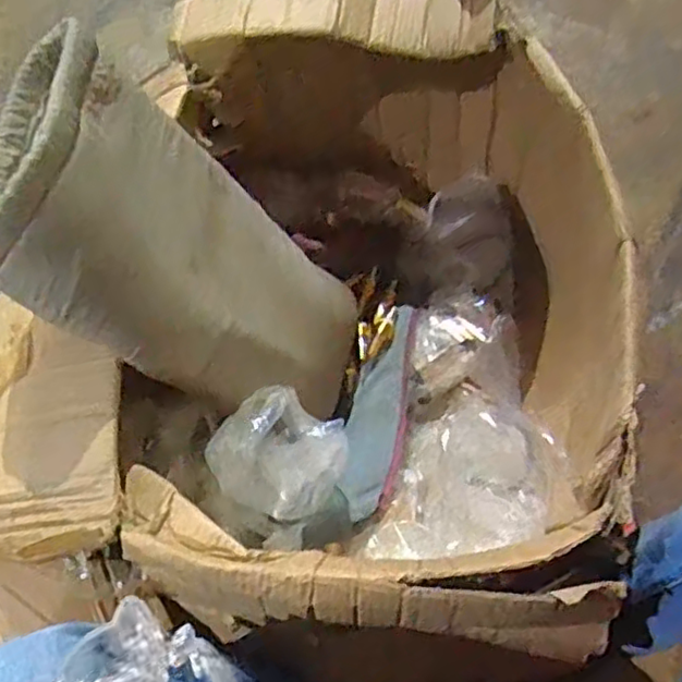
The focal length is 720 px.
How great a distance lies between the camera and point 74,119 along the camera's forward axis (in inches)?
24.28

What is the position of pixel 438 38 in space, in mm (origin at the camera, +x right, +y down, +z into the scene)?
(119, -366, 902)

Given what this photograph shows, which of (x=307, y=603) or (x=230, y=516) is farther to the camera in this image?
(x=230, y=516)

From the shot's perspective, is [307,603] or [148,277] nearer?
[307,603]

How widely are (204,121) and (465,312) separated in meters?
0.442

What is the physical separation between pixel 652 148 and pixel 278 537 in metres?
0.971

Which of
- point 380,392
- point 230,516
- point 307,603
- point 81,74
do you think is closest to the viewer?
point 307,603

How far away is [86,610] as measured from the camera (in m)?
0.684

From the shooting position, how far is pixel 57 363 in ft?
2.341

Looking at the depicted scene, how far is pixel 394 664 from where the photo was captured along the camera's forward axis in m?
0.697

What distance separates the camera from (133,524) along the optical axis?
63.5 centimetres

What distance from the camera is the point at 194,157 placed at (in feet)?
2.539

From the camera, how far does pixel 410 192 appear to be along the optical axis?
1113 millimetres

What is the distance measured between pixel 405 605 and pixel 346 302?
0.486m

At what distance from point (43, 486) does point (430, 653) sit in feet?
1.335

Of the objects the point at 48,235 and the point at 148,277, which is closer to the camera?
the point at 48,235

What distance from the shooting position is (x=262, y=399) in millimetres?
738

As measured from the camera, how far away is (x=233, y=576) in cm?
58.5

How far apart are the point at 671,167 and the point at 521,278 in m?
0.426

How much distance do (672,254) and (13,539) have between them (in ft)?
3.609

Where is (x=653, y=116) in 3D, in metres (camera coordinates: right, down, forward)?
(0.559, -0.401, 1.322)

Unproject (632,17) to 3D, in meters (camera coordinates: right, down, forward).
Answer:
(0.531, -0.586, 1.356)

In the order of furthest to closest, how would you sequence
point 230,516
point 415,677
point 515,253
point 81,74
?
point 515,253 → point 230,516 → point 415,677 → point 81,74
